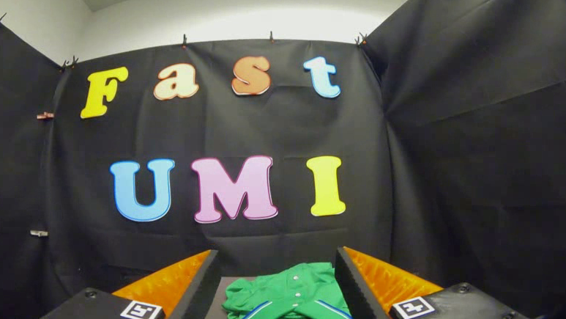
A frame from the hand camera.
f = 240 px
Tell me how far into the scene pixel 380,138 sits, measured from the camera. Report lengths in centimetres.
113.0
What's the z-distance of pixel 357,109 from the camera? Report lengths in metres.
1.175
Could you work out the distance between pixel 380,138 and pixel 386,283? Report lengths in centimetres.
113.8
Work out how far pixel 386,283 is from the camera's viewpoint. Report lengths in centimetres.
9.6
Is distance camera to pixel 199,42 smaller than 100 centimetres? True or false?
False
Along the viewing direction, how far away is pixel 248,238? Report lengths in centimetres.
95.8
